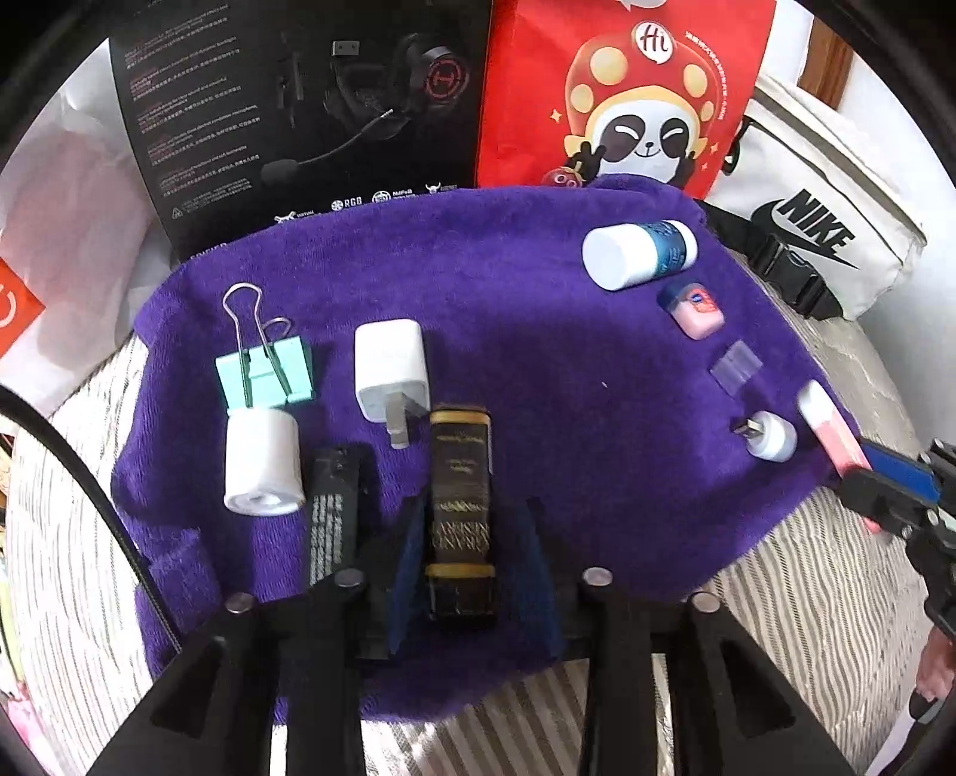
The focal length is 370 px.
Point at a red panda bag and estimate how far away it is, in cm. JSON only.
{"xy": [579, 117], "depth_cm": 16.6}
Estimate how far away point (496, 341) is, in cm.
16.7
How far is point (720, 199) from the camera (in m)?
0.250
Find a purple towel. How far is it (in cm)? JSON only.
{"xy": [612, 421], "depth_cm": 15.2}
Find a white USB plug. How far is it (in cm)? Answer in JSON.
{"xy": [389, 348], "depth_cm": 12.9}
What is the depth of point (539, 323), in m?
0.175
